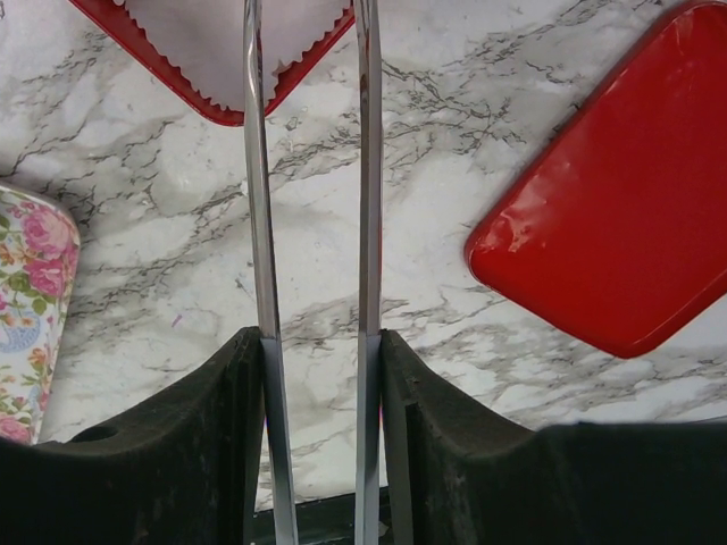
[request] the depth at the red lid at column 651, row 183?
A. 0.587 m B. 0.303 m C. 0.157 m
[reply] B
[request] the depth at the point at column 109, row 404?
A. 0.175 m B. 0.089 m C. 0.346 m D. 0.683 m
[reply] C
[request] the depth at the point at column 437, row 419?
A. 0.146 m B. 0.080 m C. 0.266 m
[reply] B
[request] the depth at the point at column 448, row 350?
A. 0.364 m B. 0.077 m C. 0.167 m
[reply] A
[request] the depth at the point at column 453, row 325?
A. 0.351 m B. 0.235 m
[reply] A
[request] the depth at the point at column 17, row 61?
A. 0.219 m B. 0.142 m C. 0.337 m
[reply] A
